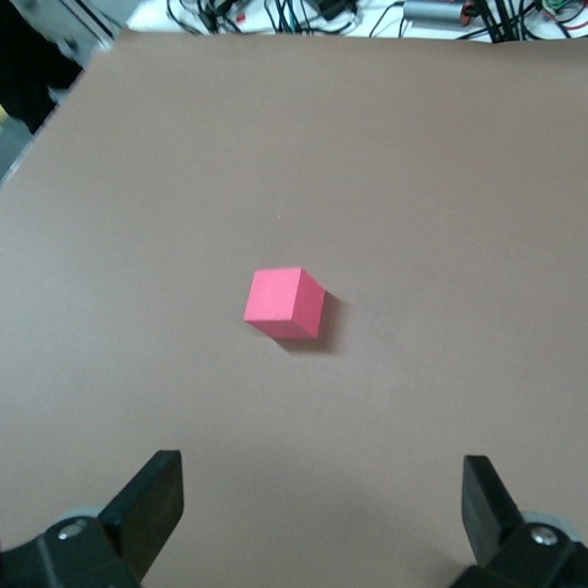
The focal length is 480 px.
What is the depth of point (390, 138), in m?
0.601
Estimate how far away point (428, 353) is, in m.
0.469
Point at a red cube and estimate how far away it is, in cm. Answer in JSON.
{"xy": [286, 304], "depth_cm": 48.5}
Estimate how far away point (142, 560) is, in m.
0.121
